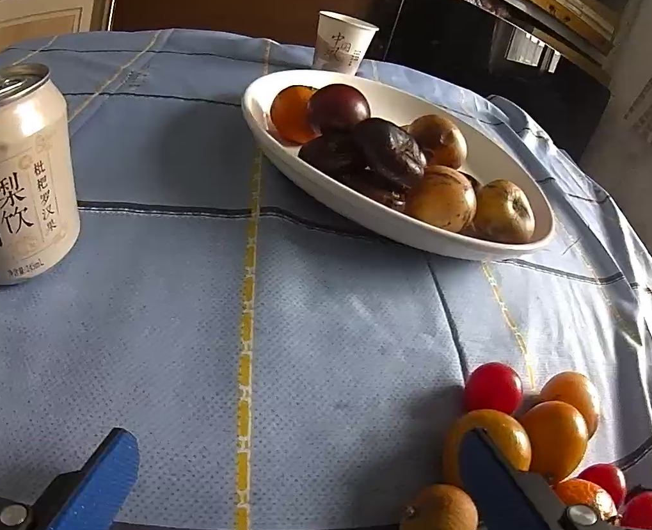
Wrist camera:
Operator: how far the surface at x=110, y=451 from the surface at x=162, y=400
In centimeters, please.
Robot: About 4.7 cm apart.
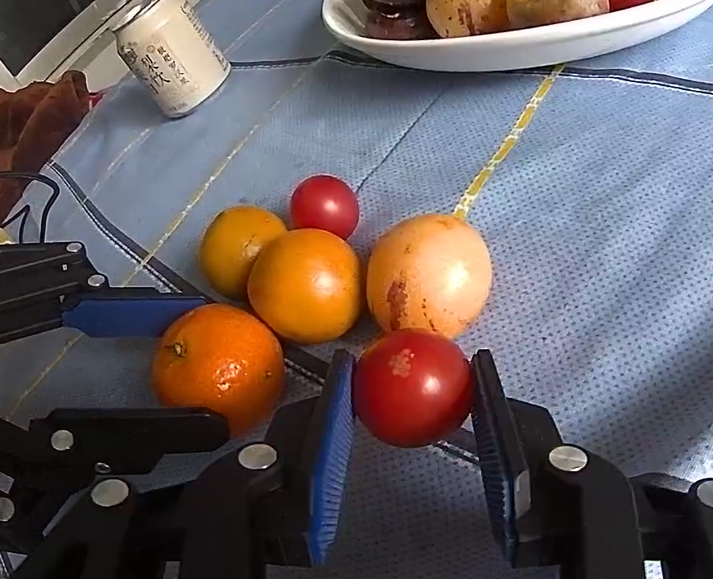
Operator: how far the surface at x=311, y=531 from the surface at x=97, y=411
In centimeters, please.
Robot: About 8.6 cm apart.
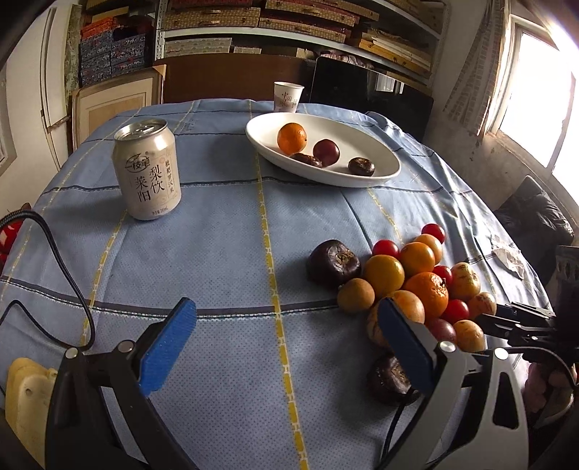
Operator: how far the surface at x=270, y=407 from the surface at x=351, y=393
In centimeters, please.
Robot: About 5.4 cm apart.
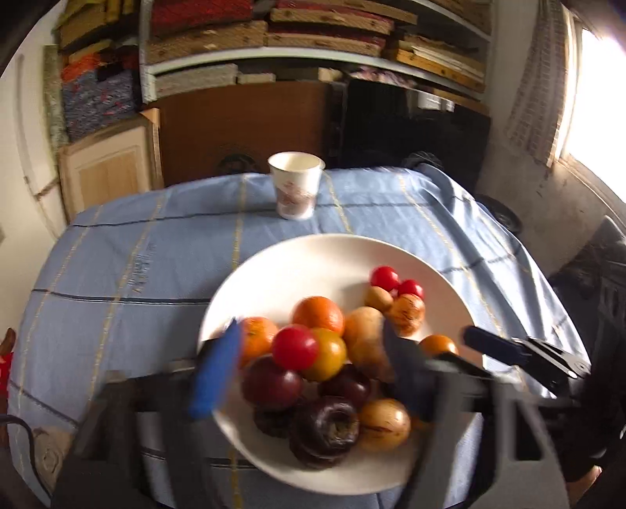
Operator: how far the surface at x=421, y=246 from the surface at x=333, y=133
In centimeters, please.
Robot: About 91.9 cm apart.
